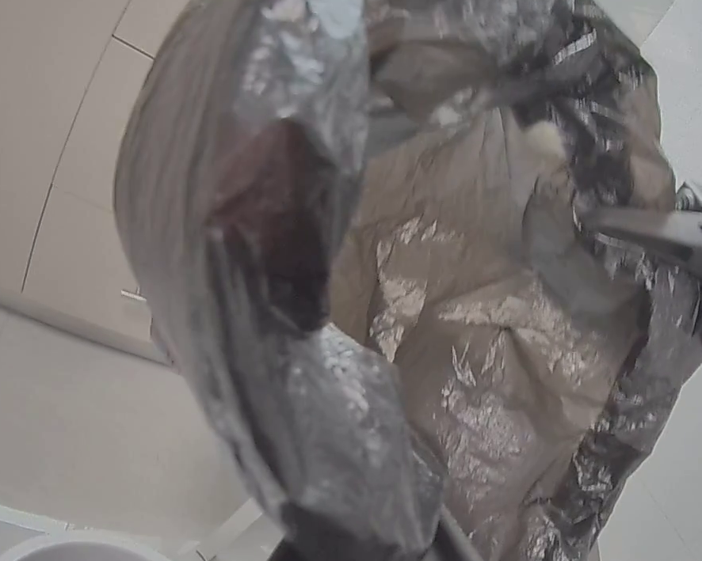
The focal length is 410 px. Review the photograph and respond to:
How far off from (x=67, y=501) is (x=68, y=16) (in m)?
0.66

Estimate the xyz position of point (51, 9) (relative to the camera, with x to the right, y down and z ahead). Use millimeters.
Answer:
(-357, -307, 354)

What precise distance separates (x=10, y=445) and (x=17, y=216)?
343mm

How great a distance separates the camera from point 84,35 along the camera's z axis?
1.263 feet

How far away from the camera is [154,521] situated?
0.57m

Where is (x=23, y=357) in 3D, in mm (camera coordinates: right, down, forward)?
(-578, 146, 611)

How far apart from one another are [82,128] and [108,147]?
43 mm

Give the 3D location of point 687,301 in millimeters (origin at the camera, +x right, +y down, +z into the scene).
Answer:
(163, 13, 164)

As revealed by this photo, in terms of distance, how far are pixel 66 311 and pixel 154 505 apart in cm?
34.9

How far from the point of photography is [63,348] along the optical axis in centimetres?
68.3

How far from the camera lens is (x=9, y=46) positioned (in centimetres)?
36.2

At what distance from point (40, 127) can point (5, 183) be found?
0.349 feet

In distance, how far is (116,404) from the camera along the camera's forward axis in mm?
683

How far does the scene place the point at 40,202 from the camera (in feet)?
1.63

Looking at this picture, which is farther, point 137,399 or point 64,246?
point 137,399

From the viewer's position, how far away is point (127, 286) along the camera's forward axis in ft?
2.04

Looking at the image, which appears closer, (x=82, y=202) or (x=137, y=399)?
(x=82, y=202)

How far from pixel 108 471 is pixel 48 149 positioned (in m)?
0.50

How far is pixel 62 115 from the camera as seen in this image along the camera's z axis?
0.44 m

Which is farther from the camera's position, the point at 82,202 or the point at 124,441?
the point at 124,441

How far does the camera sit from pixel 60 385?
0.63 m
